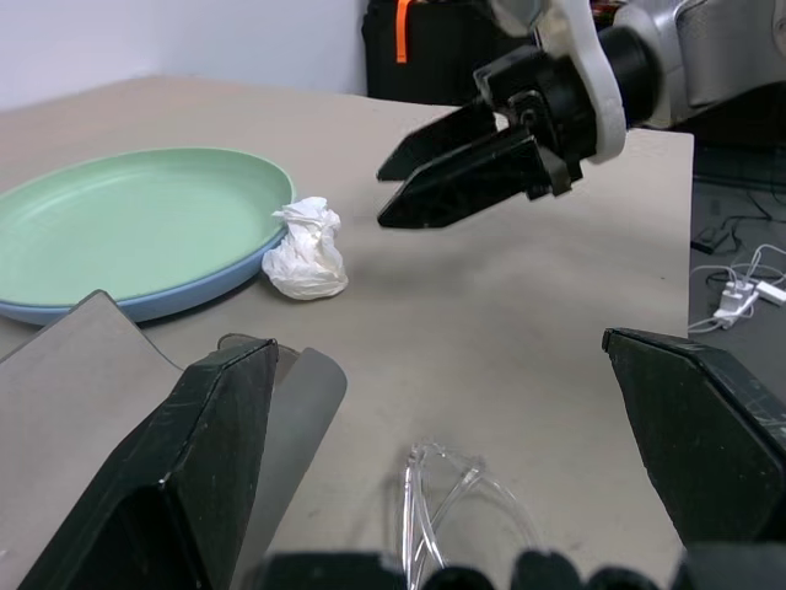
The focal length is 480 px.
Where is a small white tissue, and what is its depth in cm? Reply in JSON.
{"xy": [303, 267], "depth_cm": 27.7}
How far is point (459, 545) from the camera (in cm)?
16.2
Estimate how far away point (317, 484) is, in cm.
18.1
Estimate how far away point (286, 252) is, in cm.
27.8
